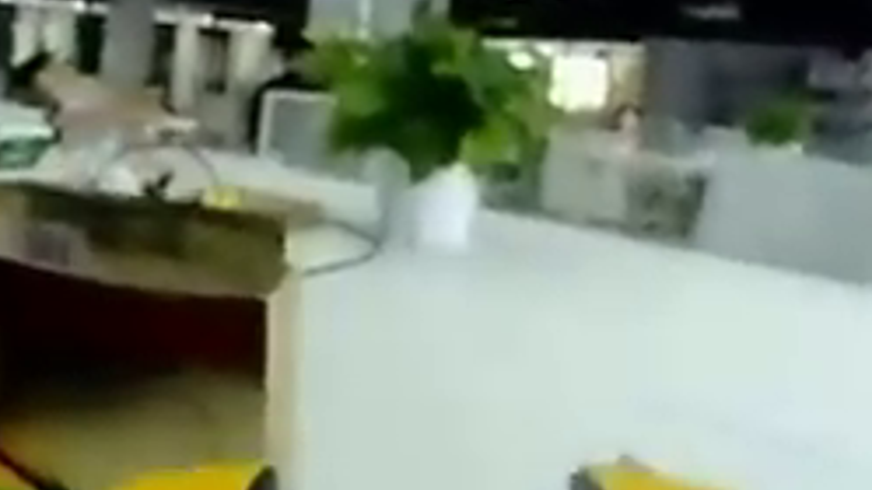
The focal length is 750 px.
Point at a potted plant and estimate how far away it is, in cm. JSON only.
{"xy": [436, 99], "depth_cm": 96.5}
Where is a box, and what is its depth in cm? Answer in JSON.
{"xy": [117, 330], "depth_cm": 20.9}
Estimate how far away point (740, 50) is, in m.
5.200
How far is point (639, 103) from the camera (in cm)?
551.2
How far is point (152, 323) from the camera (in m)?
0.207
